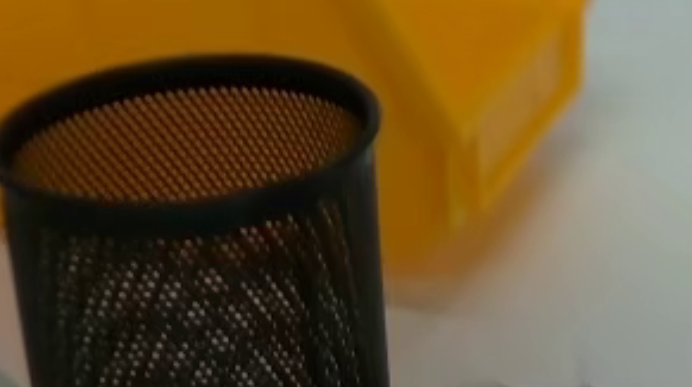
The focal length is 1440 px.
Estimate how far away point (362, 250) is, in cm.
30.6
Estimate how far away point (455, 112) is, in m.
0.41
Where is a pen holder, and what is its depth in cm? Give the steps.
Location: (215, 314)
Edges: (26, 352), (385, 336)
Size in the image = sqrt((385 - 26)**2 + (352 - 336)**2) = 359 px
Actual size ~ 7.5 cm
Distance = focal length * actual size / size in the image = 1440 * 7.5 / 359 = 30.1 cm
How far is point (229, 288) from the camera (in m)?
0.28
